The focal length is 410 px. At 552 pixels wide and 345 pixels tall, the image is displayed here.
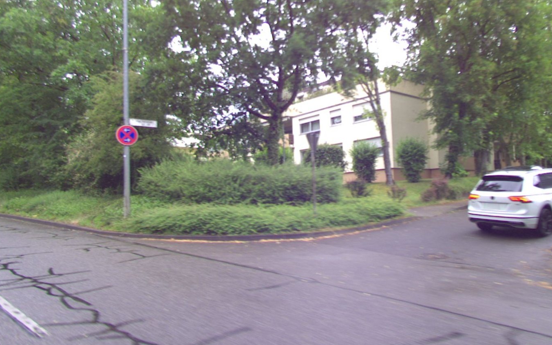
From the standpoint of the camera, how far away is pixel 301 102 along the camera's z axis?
124 feet

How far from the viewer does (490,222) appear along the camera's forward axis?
9.60m

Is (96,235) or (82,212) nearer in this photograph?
(96,235)

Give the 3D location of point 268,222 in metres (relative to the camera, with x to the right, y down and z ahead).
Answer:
(-0.19, 1.31, 11.00)

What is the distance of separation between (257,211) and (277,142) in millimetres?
5677

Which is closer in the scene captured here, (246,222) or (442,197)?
(246,222)

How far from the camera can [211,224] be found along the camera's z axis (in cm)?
1083

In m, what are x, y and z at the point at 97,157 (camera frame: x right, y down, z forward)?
(-7.28, -0.61, 17.48)

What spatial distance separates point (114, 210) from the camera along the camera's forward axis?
13.7 meters

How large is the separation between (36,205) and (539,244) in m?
19.3

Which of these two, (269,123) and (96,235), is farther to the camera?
(269,123)

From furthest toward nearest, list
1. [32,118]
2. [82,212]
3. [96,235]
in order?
[32,118]
[82,212]
[96,235]

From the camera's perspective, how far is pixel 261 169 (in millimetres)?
13264

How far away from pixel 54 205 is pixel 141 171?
3.94 m

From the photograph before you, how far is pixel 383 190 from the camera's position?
20588mm

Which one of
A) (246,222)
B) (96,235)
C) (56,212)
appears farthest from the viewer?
(56,212)

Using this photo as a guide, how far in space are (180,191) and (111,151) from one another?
5.04 meters

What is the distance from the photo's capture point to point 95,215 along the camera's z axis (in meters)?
14.8

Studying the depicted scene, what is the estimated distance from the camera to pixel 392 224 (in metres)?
13.1

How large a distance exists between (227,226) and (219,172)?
9.49ft

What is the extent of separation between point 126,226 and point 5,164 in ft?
103

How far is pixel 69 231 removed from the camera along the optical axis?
12.9m

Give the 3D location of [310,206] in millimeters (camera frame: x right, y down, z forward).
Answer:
(1137, 1088, 13142)
